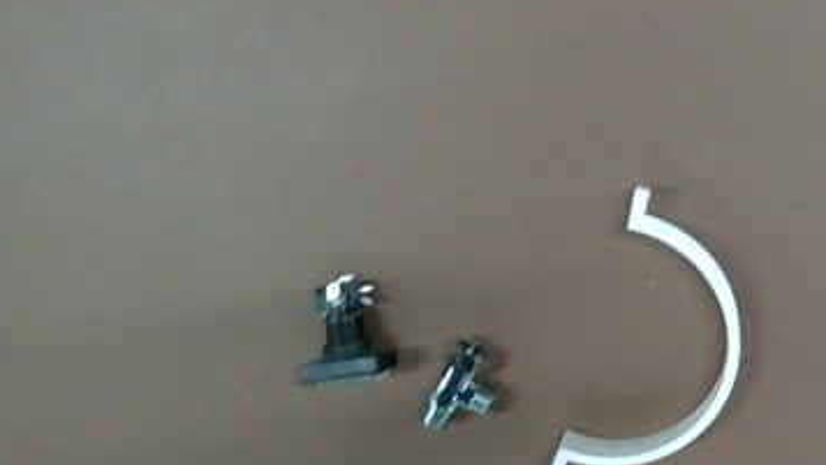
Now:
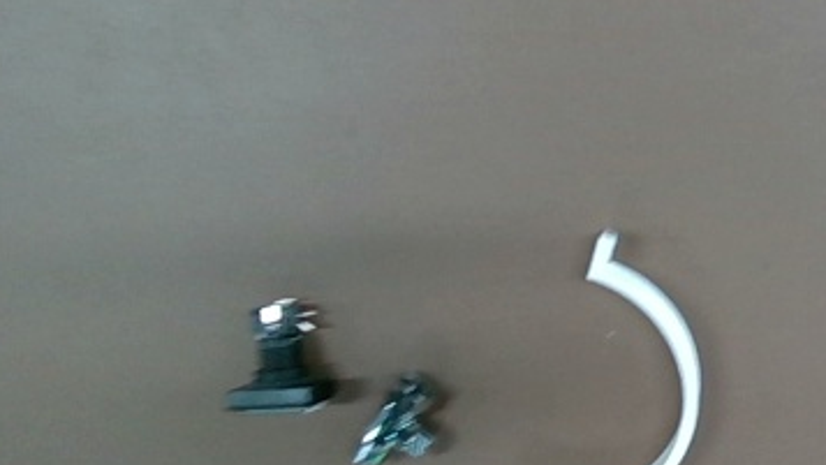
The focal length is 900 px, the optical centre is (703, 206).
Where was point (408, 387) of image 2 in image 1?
[467, 350]
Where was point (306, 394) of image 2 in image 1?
[372, 362]
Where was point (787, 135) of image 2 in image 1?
[802, 78]
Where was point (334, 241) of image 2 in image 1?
[386, 218]
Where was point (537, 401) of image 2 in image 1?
[589, 352]
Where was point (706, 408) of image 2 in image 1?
[748, 345]
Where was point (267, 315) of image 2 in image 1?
[330, 293]
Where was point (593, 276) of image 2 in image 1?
[632, 228]
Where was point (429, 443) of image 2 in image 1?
[491, 401]
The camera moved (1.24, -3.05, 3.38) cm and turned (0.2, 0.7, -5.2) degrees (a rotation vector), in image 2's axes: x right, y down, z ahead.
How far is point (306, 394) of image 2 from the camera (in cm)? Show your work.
Same point in image 1: (372, 362)
Lens distortion: small
With the camera's turn undone = (372, 362) rotated by (-0.2, -0.7, 5.2) degrees = (346, 335)
Shift in y = 335 - 394 = -59 px
Pixels from centre = 335 - 206 = 129 px
Depth = (focal length * move down - pixels from centre * move ahead) / shift = (900 * (-3.05) - 129 * 3.38) / (-59) = (-2745 - 436.02) / (-59) = -3181.02 / (-59) = 53.9 cm
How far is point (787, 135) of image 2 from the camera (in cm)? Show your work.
Same point in image 1: (802, 78)
Lens distortion: small
With the camera's turn undone = (802, 78) rotated by (-0.2, -0.7, 5.2) degrees = (802, 90)
Shift in y = 90 - 135 = -45 px
Pixels from centre = 90 - 206 = -116 px
Depth = (focal length * move down - pixels from centre * move ahead) / shift = (900 * (-3.05) - (-116) * 3.38) / (-45) = (-2745 - (-392.08)) / (-45) = -2352.92 / (-45) = 52.3 cm
